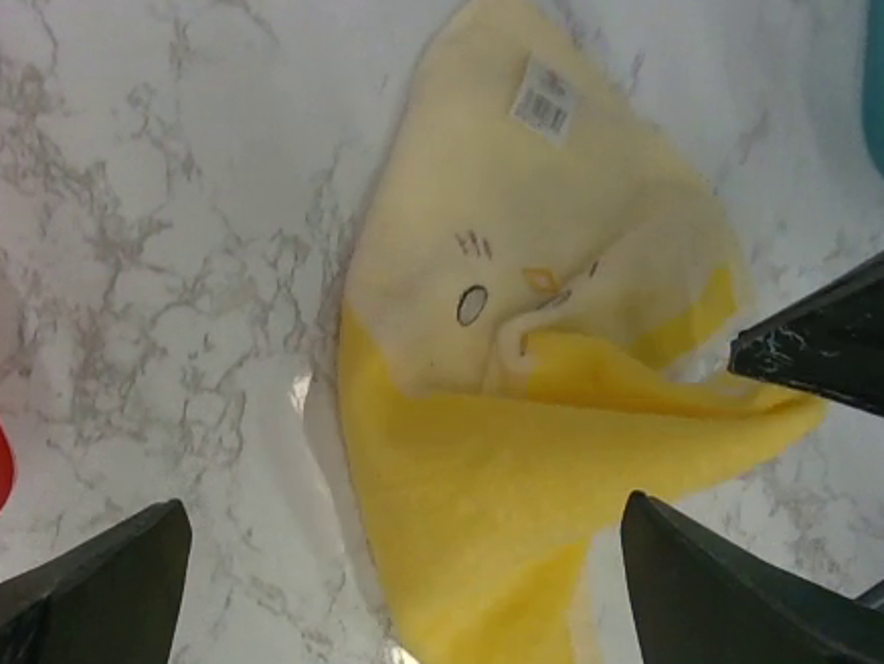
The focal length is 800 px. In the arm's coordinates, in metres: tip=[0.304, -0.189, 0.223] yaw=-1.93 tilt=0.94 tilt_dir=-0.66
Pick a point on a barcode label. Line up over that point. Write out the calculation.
Barcode label: pixel (545, 106)
Where the gripper would land: (223, 463)
Offset right in the picture ~ 0.159 m
Offset up in the picture ~ 0.176 m
Picture right, in the arm's axes = (cos(yaw), sin(yaw)) = (cos(-1.93), sin(-1.93)) = (-0.352, -0.936)
Picture up, in the arm's axes = (-sin(yaw), cos(yaw)) = (0.936, -0.352)
Move = offset right * picture right + offset up * picture up = 0.159 * (-0.352, -0.936) + 0.176 * (0.936, -0.352) = (0.109, -0.211) m
Goal = tip + move = (0.304, -0.189) + (0.109, -0.211) = (0.413, -0.400) m
Length of the move = sqrt(0.109**2 + (-0.211)**2) = 0.237 m
Lined up before moving (within 0.02 m)? 0.237 >= 0.02, so no
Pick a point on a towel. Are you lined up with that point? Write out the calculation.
Towel: pixel (545, 264)
Where the gripper would land: (223, 463)
Offset right in the picture ~ 0.160 m
Offset up in the picture ~ 0.097 m
Picture right, in the arm's axes = (cos(yaw), sin(yaw)) = (cos(-1.93), sin(-1.93)) = (-0.352, -0.936)
Picture up, in the arm's axes = (-sin(yaw), cos(yaw)) = (0.936, -0.352)
Move = offset right * picture right + offset up * picture up = 0.160 * (-0.352, -0.936) + 0.097 * (0.936, -0.352) = (0.034, -0.184) m
Goal = tip + move = (0.304, -0.189) + (0.034, -0.184) = (0.338, -0.373) m
Length of the move = sqrt(0.034**2 + (-0.184)**2) = 0.187 m
Lined up (within 0.02 m)? 0.187 >= 0.02, so no
